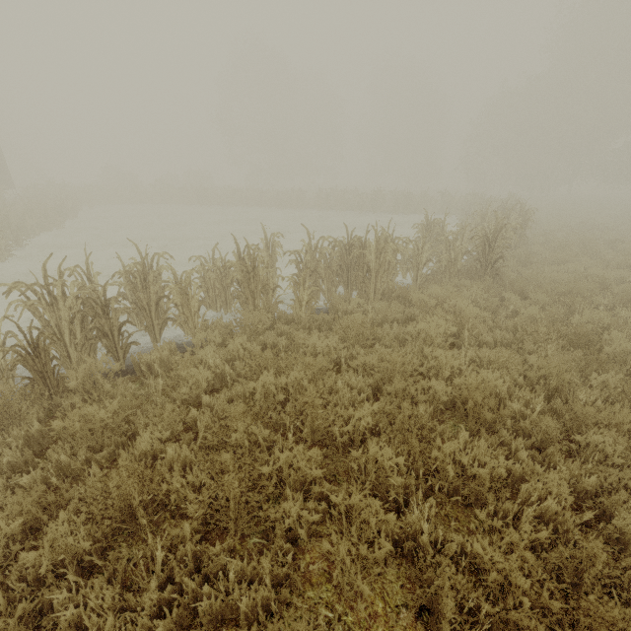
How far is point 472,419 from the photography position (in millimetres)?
3996

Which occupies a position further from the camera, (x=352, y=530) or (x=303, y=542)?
(x=303, y=542)

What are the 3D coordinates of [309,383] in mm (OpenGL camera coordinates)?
(-96, -1008, -4711)

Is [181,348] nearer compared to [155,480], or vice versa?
[155,480]

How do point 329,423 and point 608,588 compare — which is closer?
point 608,588

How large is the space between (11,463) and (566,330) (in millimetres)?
8139

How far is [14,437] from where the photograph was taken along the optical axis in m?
3.61

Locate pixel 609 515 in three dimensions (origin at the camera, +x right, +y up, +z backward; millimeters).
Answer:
(2826, -1917, -3029)

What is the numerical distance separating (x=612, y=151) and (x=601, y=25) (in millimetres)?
12817

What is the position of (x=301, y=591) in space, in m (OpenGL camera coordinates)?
(-0.12, -2.26, -2.59)

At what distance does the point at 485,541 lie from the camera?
8.07 ft

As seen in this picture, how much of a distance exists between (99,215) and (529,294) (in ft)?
95.0

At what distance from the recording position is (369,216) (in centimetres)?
2527

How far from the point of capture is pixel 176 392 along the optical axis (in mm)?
4543

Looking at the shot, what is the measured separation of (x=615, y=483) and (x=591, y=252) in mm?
11647

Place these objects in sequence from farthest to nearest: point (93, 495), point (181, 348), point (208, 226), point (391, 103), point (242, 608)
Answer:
point (391, 103) → point (208, 226) → point (181, 348) → point (93, 495) → point (242, 608)

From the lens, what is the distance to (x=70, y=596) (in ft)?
7.73

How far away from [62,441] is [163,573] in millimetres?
2406

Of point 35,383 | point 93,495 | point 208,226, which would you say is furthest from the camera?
point 208,226

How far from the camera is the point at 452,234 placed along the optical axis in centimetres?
934
